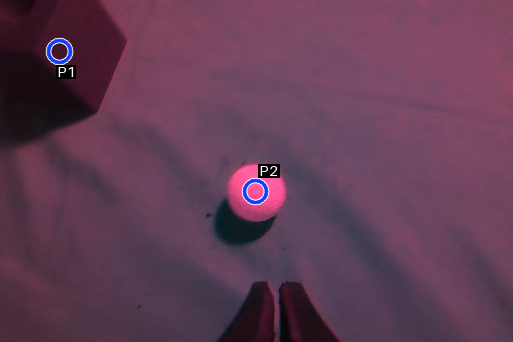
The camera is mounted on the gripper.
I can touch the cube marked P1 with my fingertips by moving 13.9 cm to the left, 4.1 cm up and 20.2 cm forward.
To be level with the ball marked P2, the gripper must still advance 15.3 cm.
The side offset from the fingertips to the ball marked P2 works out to 0.8 cm to the left.
